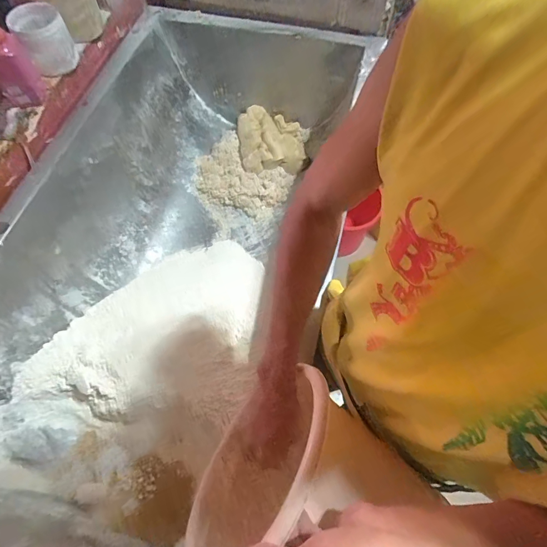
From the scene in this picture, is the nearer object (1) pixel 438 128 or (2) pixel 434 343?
(1) pixel 438 128

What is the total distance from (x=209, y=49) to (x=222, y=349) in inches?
35.76

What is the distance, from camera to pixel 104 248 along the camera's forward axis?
3.124 feet

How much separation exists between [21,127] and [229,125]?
653 mm

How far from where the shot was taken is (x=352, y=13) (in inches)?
35.49

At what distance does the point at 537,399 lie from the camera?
214mm

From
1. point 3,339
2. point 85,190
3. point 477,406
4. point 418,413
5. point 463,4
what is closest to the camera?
point 463,4

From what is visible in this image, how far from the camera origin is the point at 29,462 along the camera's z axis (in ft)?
2.589

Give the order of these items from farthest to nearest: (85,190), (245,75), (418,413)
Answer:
1. (245,75)
2. (85,190)
3. (418,413)

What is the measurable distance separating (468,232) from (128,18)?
4.268 ft

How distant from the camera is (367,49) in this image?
91.8 centimetres

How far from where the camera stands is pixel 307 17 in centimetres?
91.9

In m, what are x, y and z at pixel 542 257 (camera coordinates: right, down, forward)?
(0.139, -0.008, 0.182)

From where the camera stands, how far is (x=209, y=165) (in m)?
1.187

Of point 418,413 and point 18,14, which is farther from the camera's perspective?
point 18,14

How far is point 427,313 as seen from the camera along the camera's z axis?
0.256m

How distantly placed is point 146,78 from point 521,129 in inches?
42.95

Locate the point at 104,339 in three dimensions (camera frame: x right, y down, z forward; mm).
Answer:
(-421, 164, 873)

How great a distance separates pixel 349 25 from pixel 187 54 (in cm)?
49.7

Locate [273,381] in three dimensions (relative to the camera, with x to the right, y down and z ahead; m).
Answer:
(0.000, 0.133, 0.434)

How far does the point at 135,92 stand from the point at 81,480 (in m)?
1.024

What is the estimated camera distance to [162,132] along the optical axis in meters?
1.100

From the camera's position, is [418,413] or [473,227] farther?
[418,413]
